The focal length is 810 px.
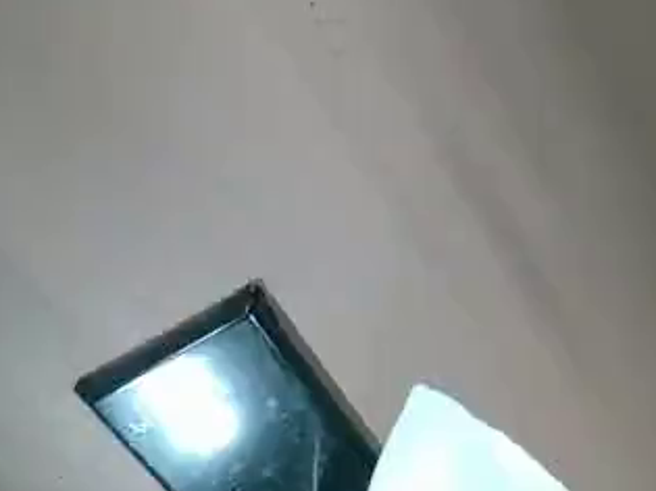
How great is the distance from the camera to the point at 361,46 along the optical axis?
429 millimetres

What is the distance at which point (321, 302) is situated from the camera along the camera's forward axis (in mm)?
489

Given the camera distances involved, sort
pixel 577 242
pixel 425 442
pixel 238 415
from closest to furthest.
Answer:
pixel 425 442
pixel 577 242
pixel 238 415

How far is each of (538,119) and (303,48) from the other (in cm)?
13.4

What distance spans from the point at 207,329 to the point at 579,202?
0.23m

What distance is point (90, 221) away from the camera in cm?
47.2

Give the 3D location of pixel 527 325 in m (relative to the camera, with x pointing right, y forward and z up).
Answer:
(0.125, 0.492, -0.050)

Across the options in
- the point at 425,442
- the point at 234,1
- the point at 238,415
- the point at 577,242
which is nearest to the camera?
the point at 425,442

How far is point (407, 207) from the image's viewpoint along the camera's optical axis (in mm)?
464

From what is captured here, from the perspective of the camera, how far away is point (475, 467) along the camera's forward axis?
168mm

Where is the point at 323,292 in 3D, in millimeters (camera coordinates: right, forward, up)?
(-2, 486, -28)

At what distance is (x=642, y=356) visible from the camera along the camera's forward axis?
499mm

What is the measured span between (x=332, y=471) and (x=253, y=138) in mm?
220

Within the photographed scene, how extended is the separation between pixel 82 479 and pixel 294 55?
1.024ft

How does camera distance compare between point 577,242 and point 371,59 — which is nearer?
point 371,59

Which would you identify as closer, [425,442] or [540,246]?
[425,442]

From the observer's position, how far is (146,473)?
539 millimetres

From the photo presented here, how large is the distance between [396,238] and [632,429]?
0.704 feet

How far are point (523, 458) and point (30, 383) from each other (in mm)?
413

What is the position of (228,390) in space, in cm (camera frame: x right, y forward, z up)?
(-6.0, 49.8, -8.9)

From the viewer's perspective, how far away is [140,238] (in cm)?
47.5

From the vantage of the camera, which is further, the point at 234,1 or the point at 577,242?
the point at 577,242

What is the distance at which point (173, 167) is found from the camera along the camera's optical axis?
0.46 meters
